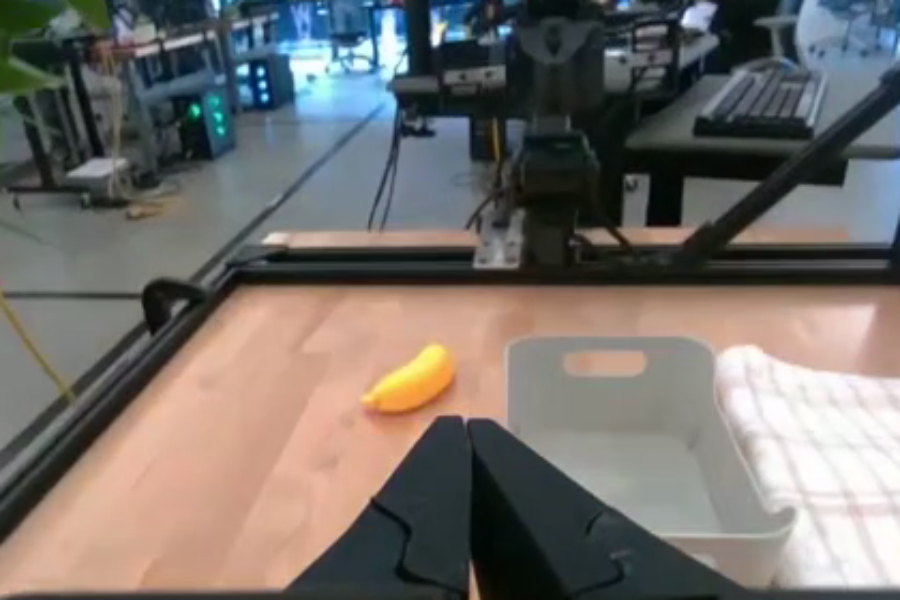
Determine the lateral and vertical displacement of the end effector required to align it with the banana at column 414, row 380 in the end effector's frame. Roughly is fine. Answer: Left: 1 centimetre, down: 17 centimetres
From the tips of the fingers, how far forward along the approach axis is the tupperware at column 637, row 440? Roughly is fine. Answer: 34 centimetres
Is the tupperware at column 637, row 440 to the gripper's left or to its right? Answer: Right
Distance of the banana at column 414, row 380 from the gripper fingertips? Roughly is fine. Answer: 44 centimetres
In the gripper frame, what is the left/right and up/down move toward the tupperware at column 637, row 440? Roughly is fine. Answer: Right: 15 centimetres, down: 18 centimetres
